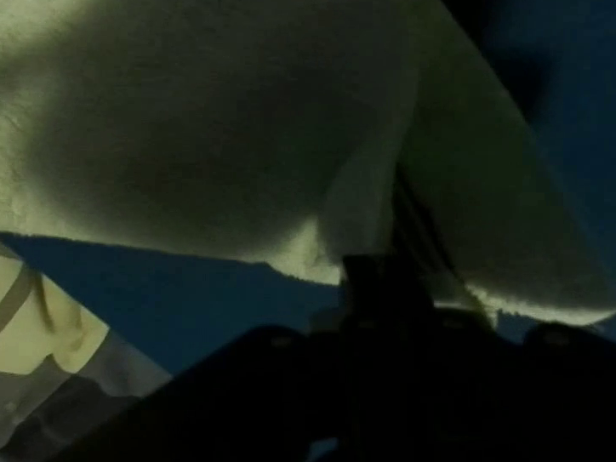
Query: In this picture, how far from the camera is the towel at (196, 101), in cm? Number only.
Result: 17.2
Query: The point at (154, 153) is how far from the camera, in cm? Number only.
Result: 17.5
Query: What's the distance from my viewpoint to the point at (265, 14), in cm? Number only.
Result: 16.4
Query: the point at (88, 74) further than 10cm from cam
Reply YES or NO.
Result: YES.
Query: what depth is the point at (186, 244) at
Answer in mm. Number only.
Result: 183
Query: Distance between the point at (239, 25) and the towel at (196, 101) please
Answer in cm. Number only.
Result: 2.4
